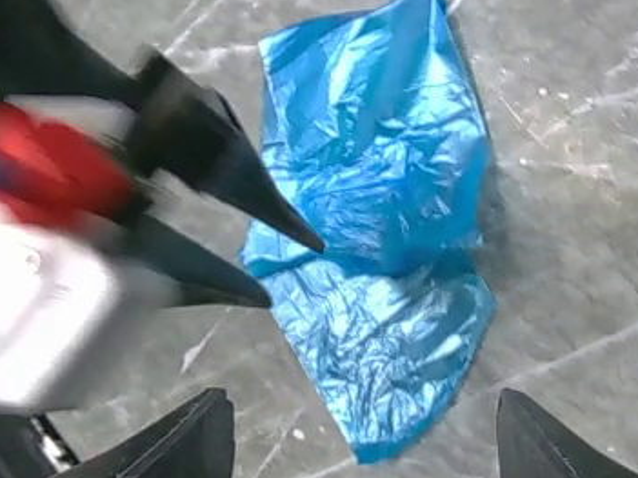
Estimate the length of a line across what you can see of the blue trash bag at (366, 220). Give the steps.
Real span ≈ 24.2 cm
Opposite edges: (361, 13), (372, 460)
Span in pixels = √((372 - 361)² + (460 - 13)²) = 447 px
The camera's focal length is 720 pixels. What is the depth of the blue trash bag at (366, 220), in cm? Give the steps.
Distance = focal length × real span / span in pixels = 720 × 24.2 / 447 = 39.0 cm
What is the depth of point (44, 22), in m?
0.209
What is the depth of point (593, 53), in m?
0.349
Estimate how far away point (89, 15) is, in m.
0.479
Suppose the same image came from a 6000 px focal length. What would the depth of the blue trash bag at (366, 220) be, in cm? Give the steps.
Distance = focal length × real span / span in pixels = 6000 × 24.2 / 447 = 324.8 cm
